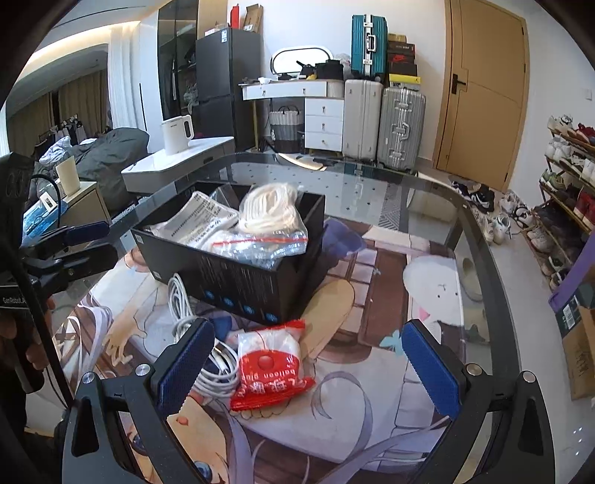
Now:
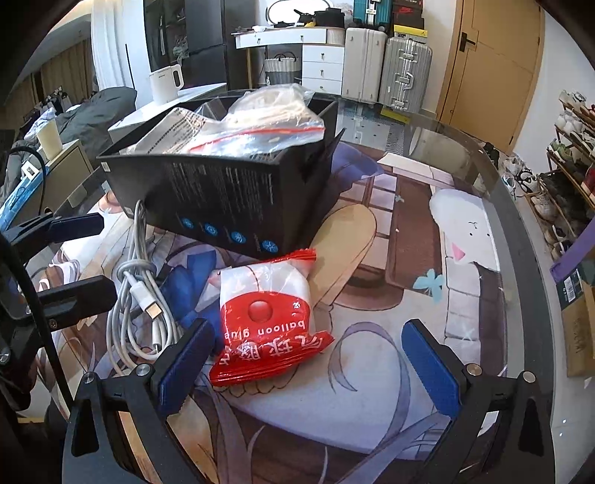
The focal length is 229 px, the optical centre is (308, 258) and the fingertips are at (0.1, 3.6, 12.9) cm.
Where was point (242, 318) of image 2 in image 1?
[253, 367]
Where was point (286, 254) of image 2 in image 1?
[284, 323]
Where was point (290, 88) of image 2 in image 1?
[285, 191]
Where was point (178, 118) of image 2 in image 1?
[198, 204]
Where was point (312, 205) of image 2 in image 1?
[305, 280]
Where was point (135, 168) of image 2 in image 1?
[167, 249]
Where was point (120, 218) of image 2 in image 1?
[147, 278]
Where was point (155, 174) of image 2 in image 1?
[186, 259]
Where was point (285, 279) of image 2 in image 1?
[282, 341]
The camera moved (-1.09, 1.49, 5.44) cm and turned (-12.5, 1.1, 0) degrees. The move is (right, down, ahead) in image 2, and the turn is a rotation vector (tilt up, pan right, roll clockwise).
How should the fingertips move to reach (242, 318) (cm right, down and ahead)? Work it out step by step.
Match in image 1: (253, 367)
Lens distortion: too large to triangulate
Estimated depth ~ 9.9 cm
Right of the camera ~ -3.0 cm
Down from the camera ~ 2.8 cm
From the fingertips = (right, down, depth) - fingertips = (-3.0, 2.8, 9.9) - (0.1, 3.6, 12.9) = (-3.1, -0.8, -3.0) cm
Between the fingers? maybe
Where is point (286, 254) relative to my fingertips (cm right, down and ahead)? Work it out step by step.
Match in image 1: (284, 323)
Lens distortion: too large to triangulate
Estimated depth ~ 13.5 cm
Right of the camera = (x - centre x) * depth / focal length = (286 - 308) * 13.5 / 229 = -1.3 cm
Down from the camera = (y - centre y) * depth / focal length = (254 - 258) * 13.5 / 229 = -0.2 cm
From the fingertips = (right, down, depth) - fingertips = (-1.3, -0.2, 13.5) - (0.1, 3.6, 12.9) = (-1.4, -3.8, 0.6) cm
Between the fingers? no
